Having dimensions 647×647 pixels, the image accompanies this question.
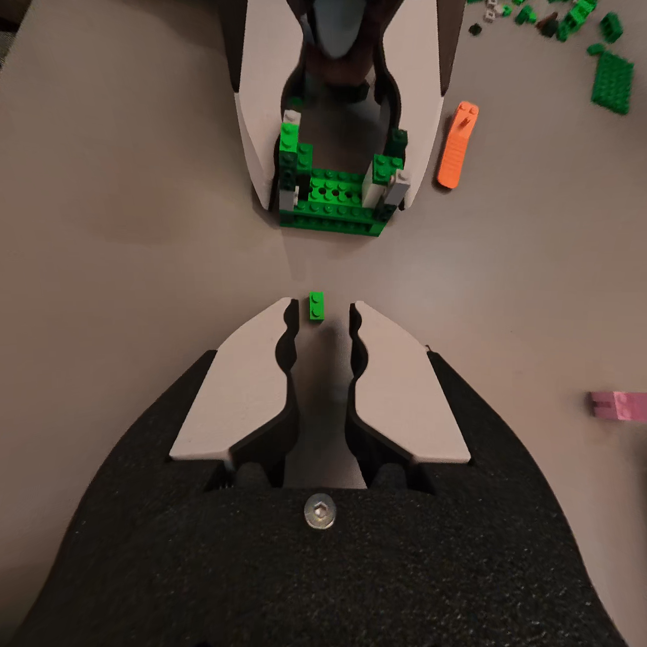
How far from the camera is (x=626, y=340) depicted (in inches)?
7.42

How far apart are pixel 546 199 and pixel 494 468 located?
0.23 m

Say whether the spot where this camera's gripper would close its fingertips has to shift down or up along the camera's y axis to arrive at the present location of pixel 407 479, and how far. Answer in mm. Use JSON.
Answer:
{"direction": "down", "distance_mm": 47}

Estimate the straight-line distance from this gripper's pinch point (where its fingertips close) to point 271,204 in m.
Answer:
0.07

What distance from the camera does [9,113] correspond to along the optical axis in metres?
0.16

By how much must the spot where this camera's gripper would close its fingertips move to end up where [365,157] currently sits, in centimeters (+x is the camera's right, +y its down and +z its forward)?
(3.0, -10.8, 4.8)

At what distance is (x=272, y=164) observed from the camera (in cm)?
14.8

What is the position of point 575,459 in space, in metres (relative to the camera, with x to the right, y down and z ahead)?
(0.152, 0.082, 0.164)

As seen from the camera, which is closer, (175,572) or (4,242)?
(175,572)

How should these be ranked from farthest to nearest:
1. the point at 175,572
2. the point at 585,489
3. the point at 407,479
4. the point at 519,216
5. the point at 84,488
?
the point at 519,216, the point at 585,489, the point at 84,488, the point at 407,479, the point at 175,572

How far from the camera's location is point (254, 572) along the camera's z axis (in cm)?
4.2

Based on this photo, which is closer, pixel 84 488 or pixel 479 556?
pixel 479 556

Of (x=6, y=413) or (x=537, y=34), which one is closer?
(x=6, y=413)

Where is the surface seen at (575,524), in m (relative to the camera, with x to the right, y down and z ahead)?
(0.143, 0.115, 0.154)

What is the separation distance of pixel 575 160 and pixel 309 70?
220 mm

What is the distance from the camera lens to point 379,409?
0.07 meters

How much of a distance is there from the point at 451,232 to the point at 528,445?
142 mm

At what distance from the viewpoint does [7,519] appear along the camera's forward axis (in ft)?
0.39

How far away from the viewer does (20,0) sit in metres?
0.19

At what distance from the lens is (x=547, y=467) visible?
0.525 feet

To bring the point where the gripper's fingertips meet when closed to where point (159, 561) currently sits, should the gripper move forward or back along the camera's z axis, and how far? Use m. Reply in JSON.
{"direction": "back", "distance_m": 0.100}

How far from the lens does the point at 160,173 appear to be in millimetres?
167

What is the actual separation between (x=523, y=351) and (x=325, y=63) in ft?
0.73

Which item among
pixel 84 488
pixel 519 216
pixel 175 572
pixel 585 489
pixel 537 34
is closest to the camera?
pixel 175 572

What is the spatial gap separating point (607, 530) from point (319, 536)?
8.44 inches

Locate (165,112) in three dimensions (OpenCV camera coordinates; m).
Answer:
(-0.103, -0.137, 0.177)

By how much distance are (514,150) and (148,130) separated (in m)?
0.27
